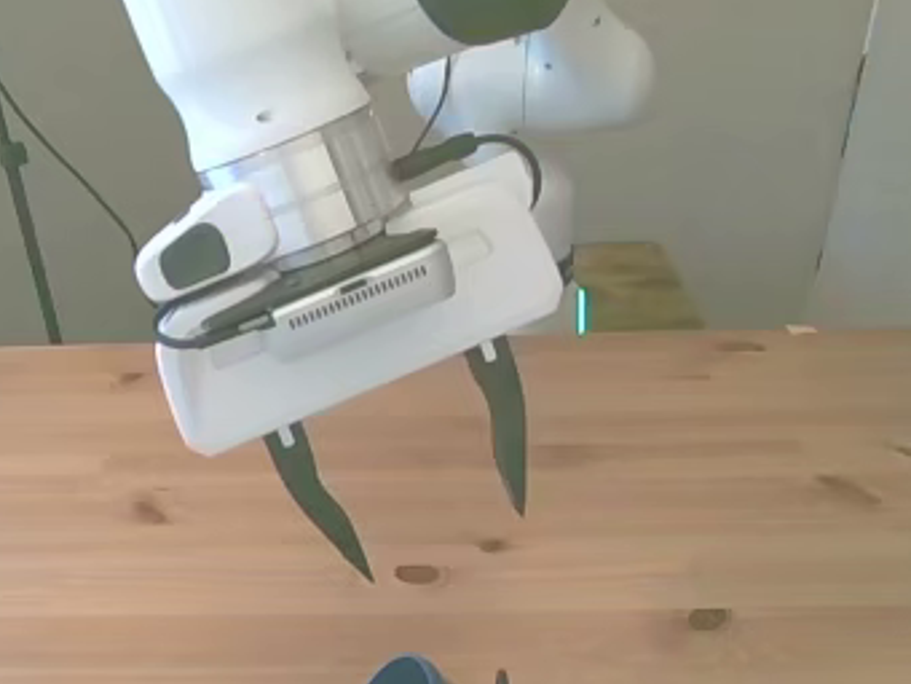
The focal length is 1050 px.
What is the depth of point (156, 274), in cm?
46.5
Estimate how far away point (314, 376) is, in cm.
50.3
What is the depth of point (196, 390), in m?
0.497
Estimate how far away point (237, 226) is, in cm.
45.9
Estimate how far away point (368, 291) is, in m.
0.497
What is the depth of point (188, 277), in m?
0.466
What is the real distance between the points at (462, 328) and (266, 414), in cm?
10.3
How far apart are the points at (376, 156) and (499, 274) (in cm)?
8.3
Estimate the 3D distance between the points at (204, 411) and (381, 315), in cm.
9.6
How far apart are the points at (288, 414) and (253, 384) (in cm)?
2.3
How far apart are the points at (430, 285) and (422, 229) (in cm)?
2.7
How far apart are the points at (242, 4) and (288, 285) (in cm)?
12.3
